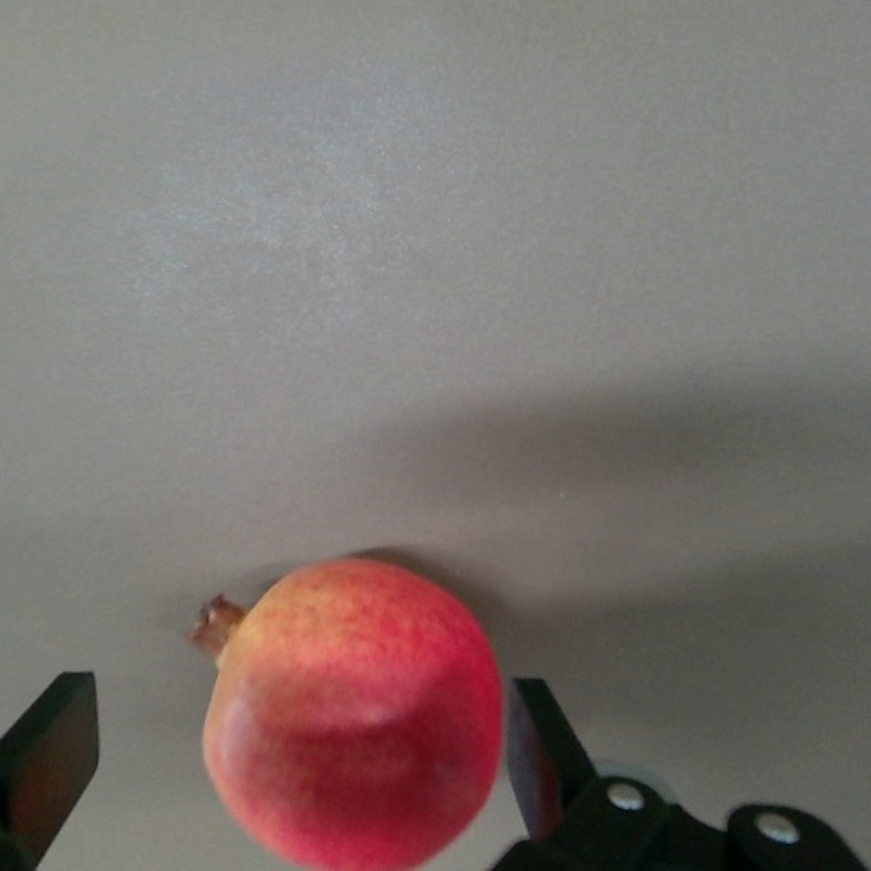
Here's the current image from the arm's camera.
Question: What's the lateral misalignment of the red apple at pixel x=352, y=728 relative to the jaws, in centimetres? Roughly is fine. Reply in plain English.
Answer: Roughly 1 centimeter right.

